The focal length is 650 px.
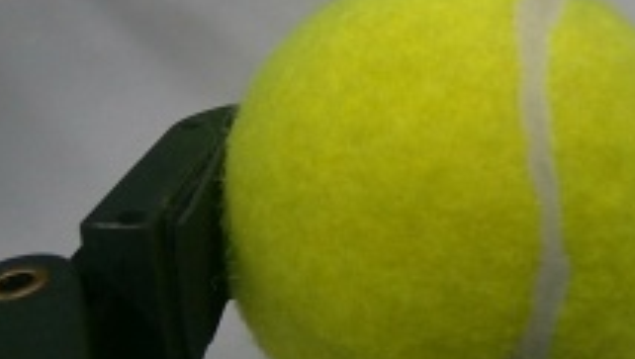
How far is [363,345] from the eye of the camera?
0.057 m

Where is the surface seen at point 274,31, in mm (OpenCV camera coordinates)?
(-16, -56, 243)

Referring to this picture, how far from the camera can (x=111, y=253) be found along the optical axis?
0.212 feet

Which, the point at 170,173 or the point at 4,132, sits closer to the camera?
the point at 170,173

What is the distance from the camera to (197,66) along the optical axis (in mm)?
232

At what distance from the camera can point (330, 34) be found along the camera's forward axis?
0.062 metres

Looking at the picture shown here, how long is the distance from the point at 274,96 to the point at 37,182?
0.512 ft

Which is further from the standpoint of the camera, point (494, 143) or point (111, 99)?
point (111, 99)

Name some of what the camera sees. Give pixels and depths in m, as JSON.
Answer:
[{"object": "yellow tennis ball", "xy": [473, 209], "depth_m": 0.053}]

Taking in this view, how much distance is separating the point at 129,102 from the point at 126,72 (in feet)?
0.056

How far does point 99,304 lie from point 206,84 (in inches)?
6.48

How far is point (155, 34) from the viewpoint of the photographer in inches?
9.79

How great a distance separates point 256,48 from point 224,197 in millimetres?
173

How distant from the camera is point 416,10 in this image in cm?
6.0

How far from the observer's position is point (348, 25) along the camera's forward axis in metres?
0.062

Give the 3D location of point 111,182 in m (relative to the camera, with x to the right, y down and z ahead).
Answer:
(-0.059, 0.000, 0.196)

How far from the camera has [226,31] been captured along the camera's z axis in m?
0.246
